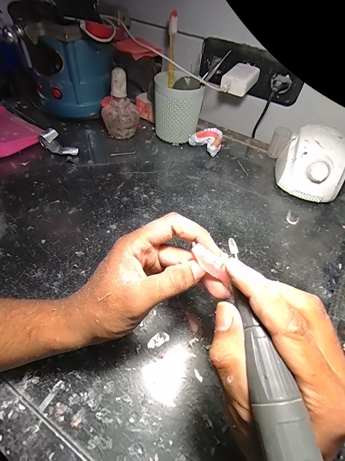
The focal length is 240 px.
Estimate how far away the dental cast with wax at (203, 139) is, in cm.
50.2
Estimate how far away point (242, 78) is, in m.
0.459
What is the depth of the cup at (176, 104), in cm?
49.1
